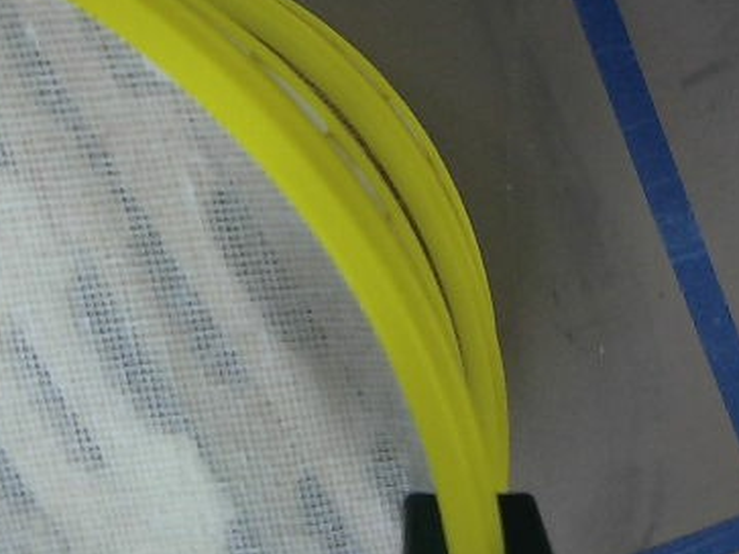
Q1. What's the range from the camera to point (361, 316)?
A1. ~15.5 centimeters

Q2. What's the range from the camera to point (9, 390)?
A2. ~16.6 centimeters

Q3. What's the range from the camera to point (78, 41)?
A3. ~14.7 centimeters

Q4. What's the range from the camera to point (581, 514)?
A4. ~25.8 centimeters

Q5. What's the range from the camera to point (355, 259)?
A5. ~11.9 centimeters

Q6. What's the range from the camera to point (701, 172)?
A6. ~23.8 centimeters

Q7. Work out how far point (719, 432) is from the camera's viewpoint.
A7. ~25.2 centimeters

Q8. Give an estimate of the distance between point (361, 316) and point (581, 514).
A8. ~13.2 centimeters

